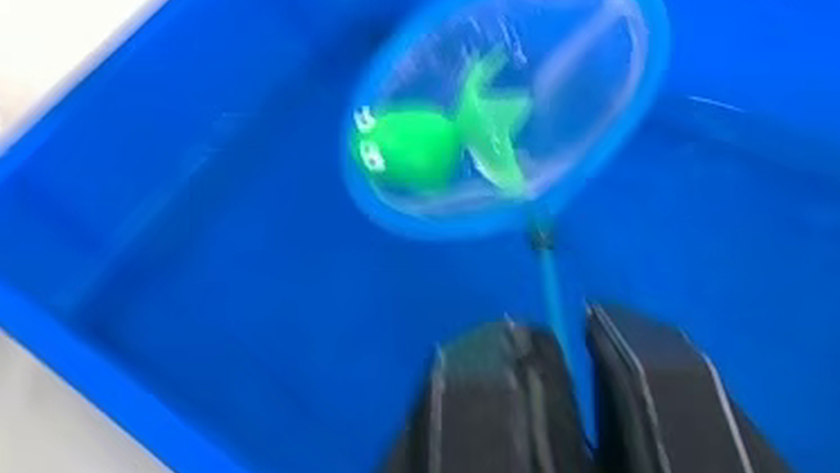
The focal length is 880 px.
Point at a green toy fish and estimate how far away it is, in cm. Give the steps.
Location: (410, 149)
Edge pixels: (355, 118), (523, 123)
Span in pixels = √((523 − 355)² + (123 − 118)²) = 168 px
Real span ≈ 3.8 cm
Depth = focal length × real span ÷ span in pixels = 880 × 3.8 ÷ 168 = 19.9 cm
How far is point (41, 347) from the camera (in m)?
0.253
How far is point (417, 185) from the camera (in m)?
0.189
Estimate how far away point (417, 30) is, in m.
0.204
